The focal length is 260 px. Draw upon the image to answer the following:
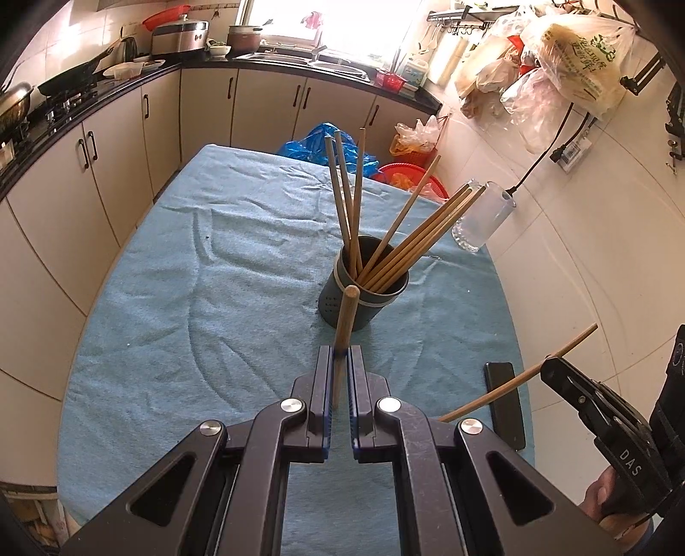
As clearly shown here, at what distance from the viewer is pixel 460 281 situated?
468mm

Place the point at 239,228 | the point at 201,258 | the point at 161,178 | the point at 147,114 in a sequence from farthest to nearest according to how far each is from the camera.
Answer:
the point at 161,178, the point at 147,114, the point at 239,228, the point at 201,258

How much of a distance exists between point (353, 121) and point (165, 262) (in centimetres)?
128.5

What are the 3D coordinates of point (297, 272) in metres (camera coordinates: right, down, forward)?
(-0.061, -0.018, 0.367)

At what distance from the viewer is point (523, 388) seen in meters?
0.369

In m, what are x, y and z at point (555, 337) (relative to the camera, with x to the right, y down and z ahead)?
(0.493, 0.121, 0.445)

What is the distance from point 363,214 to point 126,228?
3.989ft

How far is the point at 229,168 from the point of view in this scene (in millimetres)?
454

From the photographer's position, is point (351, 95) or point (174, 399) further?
point (351, 95)

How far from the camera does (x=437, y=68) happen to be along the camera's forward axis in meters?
1.056

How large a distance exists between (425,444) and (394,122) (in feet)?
4.919

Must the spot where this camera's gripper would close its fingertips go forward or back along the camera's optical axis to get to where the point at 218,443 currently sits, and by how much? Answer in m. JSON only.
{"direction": "back", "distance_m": 0.071}

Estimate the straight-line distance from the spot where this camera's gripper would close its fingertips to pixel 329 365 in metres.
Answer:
0.025

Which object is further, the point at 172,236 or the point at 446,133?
the point at 446,133

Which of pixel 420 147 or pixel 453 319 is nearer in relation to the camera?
pixel 453 319

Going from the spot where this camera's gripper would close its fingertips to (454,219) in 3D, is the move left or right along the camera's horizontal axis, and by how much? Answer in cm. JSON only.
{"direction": "right", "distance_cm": 11.8}

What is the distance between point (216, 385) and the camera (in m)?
0.249

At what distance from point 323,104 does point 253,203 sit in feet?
3.545

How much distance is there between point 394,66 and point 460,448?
191.4cm

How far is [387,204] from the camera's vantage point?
0.532 m

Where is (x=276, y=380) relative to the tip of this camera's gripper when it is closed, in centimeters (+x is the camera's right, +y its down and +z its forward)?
(-7.2, 7.2, 14.4)

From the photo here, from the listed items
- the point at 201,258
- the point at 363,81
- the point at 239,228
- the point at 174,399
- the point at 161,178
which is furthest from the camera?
the point at 161,178

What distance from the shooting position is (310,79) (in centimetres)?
102.2

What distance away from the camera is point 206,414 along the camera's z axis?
0.228m

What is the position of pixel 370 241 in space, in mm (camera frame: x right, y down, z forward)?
(35, -50, 302)

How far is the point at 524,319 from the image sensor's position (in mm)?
555

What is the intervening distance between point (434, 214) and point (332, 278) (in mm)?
137
